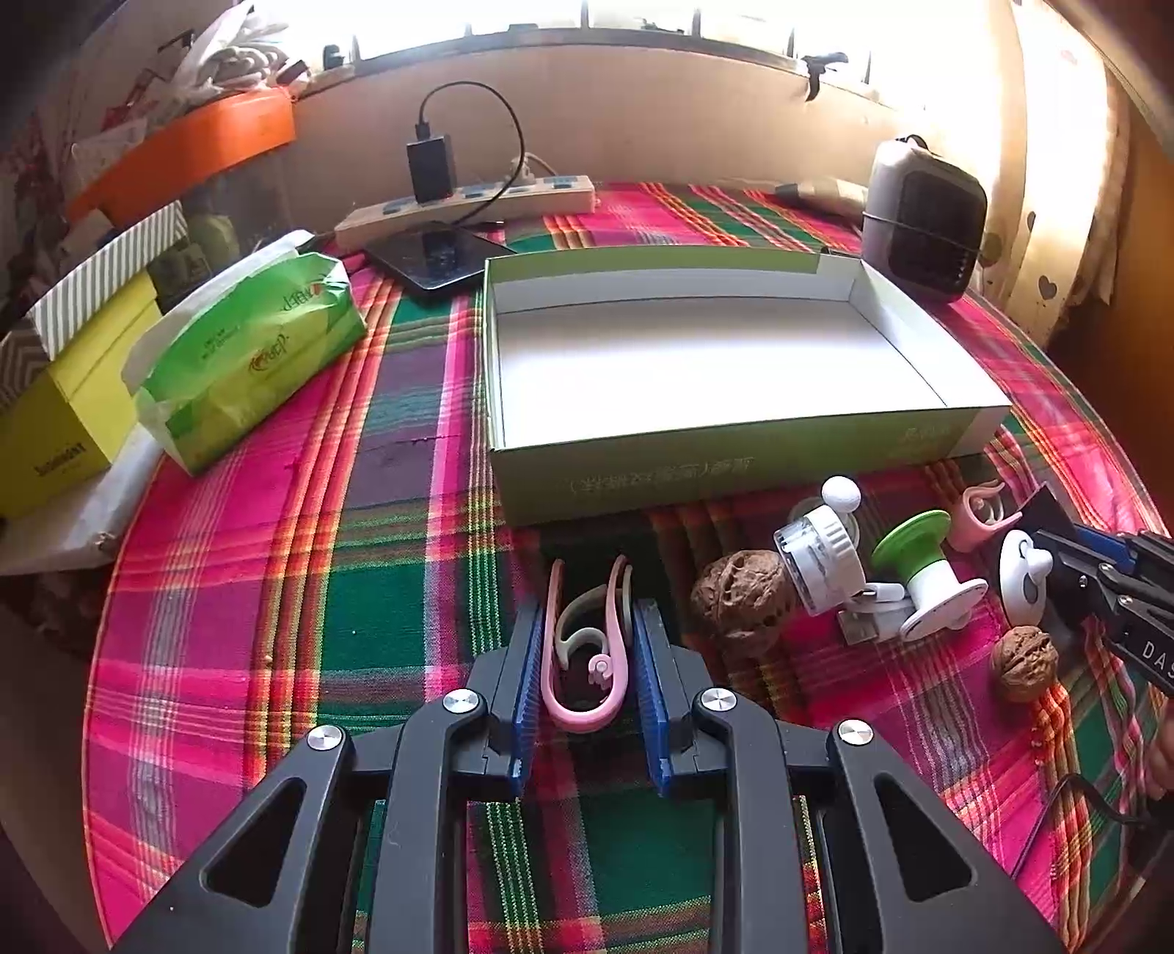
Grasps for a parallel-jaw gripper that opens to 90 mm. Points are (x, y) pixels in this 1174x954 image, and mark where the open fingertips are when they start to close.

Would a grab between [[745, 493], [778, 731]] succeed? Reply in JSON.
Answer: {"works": false, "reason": "blocked"}

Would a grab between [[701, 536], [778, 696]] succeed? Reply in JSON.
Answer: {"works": true}

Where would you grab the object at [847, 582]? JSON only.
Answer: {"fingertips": [[722, 535], [802, 677]]}

